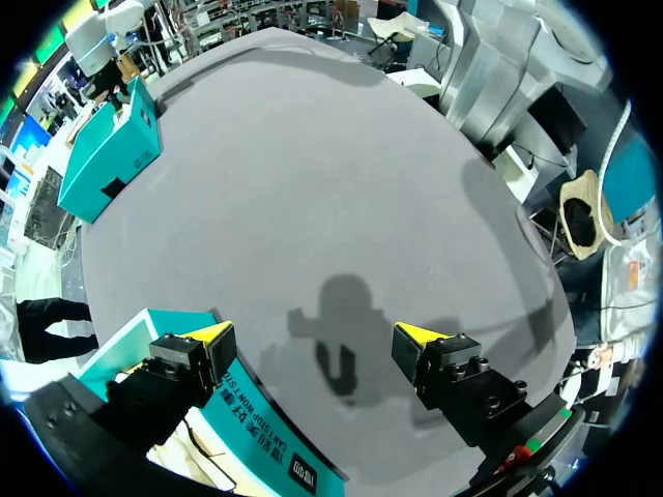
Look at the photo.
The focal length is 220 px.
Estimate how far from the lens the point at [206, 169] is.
0.358 m
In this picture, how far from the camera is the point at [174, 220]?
0.331 m
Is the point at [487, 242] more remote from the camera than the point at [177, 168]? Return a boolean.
False
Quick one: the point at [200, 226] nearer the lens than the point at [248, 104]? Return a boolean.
True
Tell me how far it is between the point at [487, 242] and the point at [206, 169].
0.538 m
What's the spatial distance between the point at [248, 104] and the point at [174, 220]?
0.311 m
